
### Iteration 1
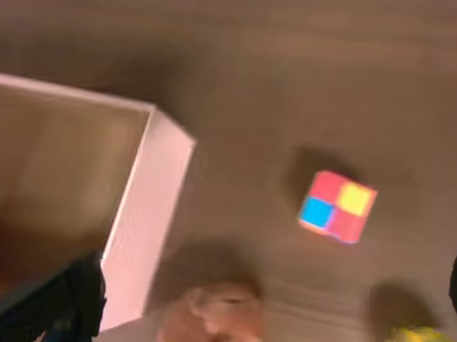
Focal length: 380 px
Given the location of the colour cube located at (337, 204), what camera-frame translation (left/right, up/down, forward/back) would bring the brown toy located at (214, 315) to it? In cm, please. Right 10.1 centimeters, up 8.3 centimeters and forward 2.7 centimeters.
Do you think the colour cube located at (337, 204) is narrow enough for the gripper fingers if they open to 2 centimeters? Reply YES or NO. NO.

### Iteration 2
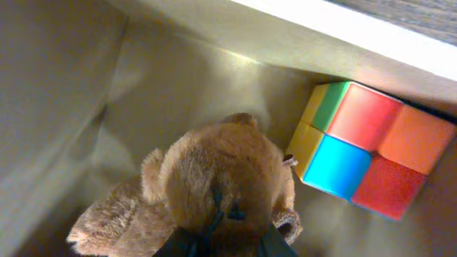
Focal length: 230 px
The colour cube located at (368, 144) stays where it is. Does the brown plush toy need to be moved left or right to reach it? Right.
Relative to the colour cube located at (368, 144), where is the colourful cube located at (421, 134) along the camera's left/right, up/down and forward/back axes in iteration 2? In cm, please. Right 2.1 centimeters, up 0.4 centimeters and back 0.3 centimeters.
